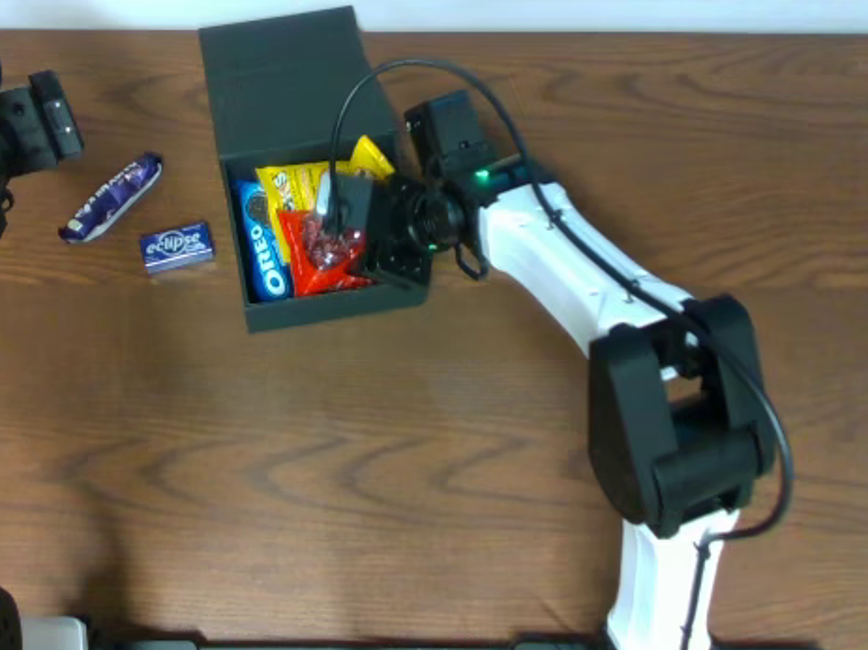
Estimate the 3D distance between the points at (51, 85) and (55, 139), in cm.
4.2
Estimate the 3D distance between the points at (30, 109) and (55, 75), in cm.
3.6
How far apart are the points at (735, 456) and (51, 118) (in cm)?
54.8
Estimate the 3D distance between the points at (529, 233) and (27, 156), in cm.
39.0
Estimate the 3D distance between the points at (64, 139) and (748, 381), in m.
0.528
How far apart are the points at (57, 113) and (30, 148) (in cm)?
3.6
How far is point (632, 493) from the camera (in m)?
0.518
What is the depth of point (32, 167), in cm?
67.6
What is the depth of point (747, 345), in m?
0.498
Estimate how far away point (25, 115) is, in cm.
65.2
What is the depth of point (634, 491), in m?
0.514
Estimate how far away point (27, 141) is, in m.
0.664
